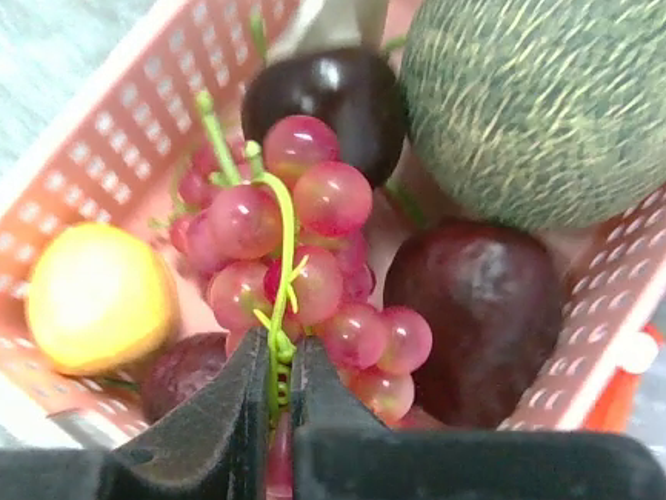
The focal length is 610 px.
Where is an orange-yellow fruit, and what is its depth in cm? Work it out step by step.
Position in the image: (97, 296)
Opposite edges: (31, 331), (166, 263)
Apparent size = sqrt((166 - 31)^2 + (331 - 263)^2) = 151 px
Real size ≈ 5.8 cm
Depth = focal length * real size / apparent size = 610 * 5.8 / 151 = 23.4 cm
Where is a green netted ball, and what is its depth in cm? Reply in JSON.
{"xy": [563, 68], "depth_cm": 18.6}
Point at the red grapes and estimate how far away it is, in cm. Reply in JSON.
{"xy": [302, 254], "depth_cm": 14.0}
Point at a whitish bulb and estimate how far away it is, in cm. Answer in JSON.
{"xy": [339, 5], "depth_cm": 24.2}
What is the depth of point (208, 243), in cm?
15.4
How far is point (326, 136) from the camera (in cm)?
14.9
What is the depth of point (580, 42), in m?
0.18
